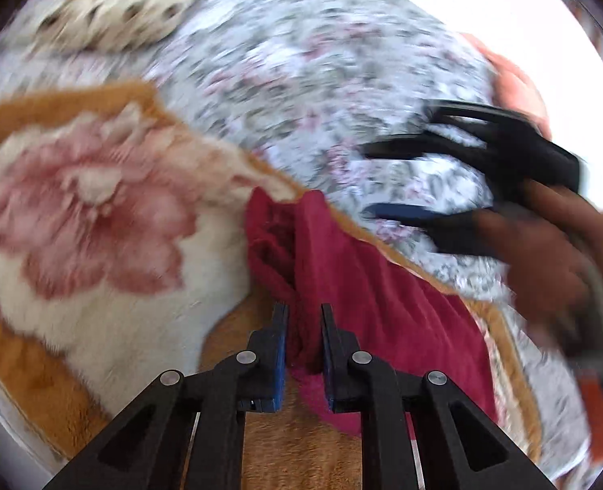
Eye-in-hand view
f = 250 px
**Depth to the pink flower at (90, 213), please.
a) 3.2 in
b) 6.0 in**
b

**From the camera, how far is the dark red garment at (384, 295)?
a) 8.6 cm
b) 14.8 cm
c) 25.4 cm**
c

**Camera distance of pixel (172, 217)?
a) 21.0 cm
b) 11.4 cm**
a

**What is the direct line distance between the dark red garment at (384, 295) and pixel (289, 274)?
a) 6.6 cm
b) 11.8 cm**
b

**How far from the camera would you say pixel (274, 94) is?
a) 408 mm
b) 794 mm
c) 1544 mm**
a

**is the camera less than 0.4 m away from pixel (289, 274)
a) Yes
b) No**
a

